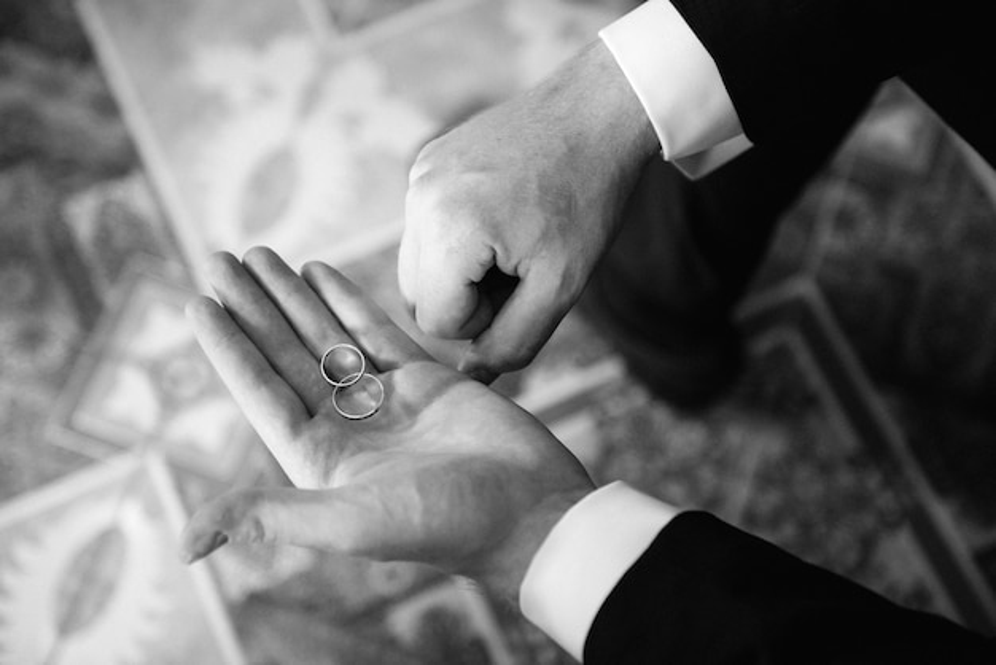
How much distance separates the camera from the white shirt cuff located at [589, 560]? 572 mm.
